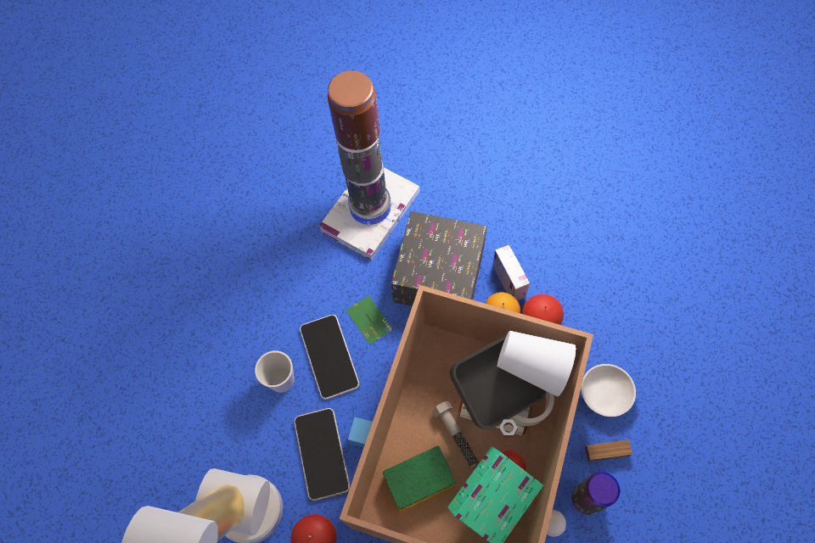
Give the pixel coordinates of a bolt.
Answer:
(455, 432)

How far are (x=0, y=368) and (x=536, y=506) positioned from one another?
1.029m

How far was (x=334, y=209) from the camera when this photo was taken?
1.479 metres

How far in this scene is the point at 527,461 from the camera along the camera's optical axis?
4.206 feet

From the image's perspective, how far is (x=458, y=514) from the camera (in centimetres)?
114.5

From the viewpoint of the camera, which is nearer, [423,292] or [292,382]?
[423,292]

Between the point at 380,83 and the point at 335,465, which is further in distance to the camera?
the point at 380,83

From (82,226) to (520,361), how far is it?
0.952 metres

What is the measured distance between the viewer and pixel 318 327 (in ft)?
4.565

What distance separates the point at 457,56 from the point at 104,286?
908 millimetres

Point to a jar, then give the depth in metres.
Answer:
(353, 109), 1.129 metres

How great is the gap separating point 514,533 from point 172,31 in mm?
1337

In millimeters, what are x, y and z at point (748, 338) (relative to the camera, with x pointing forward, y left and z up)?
(1363, -638, -126)

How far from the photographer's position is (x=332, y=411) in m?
1.324

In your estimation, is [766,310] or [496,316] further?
[766,310]

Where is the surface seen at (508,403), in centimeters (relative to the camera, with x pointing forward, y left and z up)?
(122.7, -17.1, -22.2)

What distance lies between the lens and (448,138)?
156.7 cm

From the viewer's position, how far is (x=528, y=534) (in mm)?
1233

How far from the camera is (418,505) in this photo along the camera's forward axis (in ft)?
4.128
